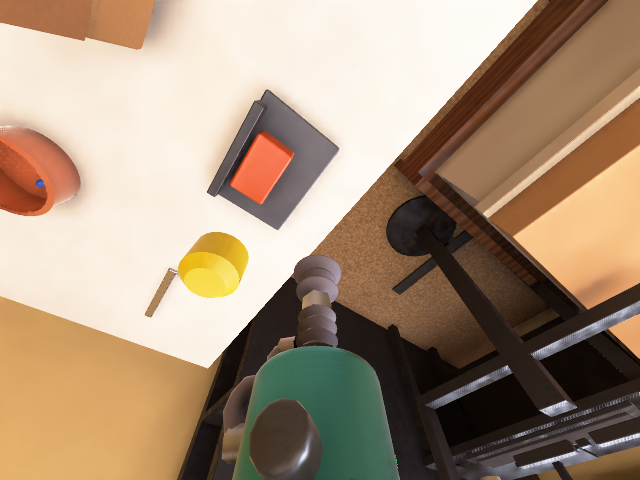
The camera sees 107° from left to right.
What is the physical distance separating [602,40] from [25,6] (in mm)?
1048

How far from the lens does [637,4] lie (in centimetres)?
55.6

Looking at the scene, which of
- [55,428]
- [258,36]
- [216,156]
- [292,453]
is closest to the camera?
[292,453]

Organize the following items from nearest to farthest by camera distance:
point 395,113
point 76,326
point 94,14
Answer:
point 94,14
point 395,113
point 76,326

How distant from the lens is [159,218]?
1.438ft

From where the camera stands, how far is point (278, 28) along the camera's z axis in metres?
0.298

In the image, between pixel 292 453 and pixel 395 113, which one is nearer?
pixel 292 453

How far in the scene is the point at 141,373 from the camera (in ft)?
3.273

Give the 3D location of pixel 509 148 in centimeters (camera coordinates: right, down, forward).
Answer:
(51.9, -25.1, 64.5)

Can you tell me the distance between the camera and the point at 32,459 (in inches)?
27.71

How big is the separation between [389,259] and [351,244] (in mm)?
251

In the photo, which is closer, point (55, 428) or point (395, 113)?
point (395, 113)

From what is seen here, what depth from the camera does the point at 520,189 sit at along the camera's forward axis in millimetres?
549

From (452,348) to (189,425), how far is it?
1785 mm

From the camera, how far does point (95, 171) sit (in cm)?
39.1

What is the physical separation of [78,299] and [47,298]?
70 mm

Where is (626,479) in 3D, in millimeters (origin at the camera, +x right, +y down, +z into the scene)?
(1936, 1513, 1488)

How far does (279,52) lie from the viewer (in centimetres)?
31.0

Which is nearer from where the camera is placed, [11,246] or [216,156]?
[216,156]

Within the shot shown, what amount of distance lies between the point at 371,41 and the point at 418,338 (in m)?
1.882

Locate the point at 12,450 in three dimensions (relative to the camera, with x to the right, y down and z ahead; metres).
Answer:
(-0.906, 0.620, 0.694)

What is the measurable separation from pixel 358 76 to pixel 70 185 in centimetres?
48.2

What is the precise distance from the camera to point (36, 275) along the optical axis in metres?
0.509
